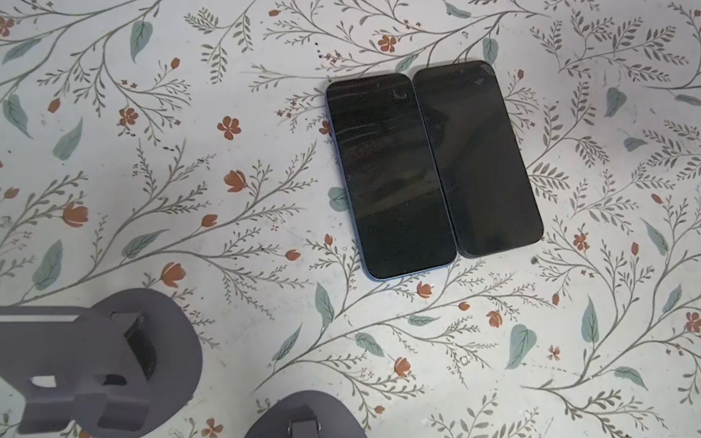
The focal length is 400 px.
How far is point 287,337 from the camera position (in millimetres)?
263

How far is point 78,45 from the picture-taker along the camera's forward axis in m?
0.30

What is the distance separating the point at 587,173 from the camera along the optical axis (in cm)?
34.1

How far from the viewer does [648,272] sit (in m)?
0.32

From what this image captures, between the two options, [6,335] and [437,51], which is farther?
[437,51]

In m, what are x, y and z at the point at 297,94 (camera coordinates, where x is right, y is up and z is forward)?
(-0.042, 0.088, 0.322)

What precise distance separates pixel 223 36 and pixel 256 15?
0.107ft

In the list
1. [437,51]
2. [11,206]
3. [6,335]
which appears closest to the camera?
[6,335]

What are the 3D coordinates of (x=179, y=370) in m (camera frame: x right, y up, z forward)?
(-0.109, -0.090, 0.246)

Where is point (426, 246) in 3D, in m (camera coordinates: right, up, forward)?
(0.054, -0.020, 0.291)

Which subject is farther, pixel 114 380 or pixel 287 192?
pixel 287 192

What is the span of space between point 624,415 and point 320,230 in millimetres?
254

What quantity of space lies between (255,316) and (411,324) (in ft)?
0.35

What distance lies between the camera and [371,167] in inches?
11.86

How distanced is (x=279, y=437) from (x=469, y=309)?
0.15 meters

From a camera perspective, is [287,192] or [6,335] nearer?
[6,335]

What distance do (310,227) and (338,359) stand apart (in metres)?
0.09

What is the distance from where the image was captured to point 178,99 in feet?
1.00

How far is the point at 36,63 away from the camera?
296 millimetres

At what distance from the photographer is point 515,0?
0.39 meters

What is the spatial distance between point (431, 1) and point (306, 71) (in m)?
0.13

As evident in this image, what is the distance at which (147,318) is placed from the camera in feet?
0.83

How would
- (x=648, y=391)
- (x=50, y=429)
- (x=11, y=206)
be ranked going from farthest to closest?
(x=648, y=391) > (x=11, y=206) > (x=50, y=429)
